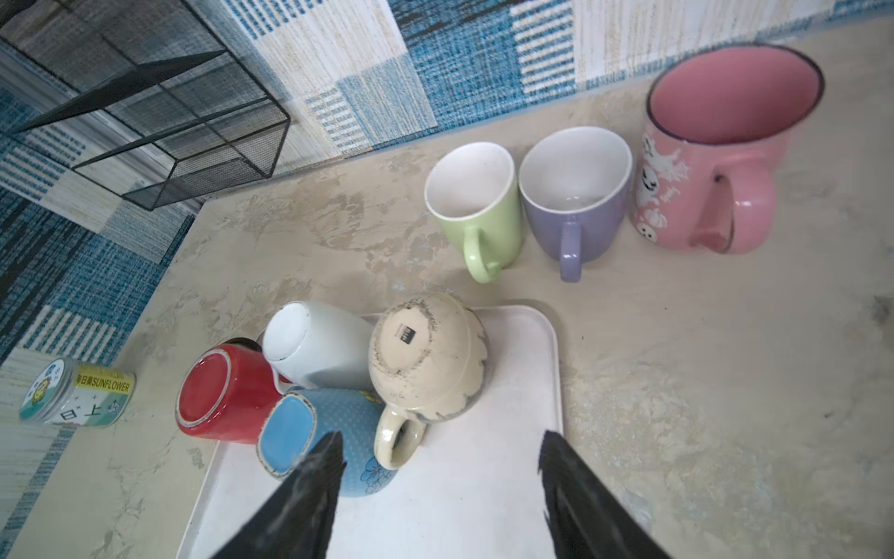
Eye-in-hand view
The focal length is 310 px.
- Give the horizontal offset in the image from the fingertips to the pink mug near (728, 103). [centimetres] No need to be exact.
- 21cm to the right
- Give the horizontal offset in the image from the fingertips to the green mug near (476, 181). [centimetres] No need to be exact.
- 3cm to the right
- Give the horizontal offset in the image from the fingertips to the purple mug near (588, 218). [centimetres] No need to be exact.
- 11cm to the right
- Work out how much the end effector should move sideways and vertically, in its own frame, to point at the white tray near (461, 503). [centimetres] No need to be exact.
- 1cm to the right, 18cm down
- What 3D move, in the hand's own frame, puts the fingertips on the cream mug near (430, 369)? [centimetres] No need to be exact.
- 1cm to the left, 7cm down, 11cm forward
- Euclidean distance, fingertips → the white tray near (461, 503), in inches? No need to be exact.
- 8in
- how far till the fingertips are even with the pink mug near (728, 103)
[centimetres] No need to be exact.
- 20cm
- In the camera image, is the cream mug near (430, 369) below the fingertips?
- no
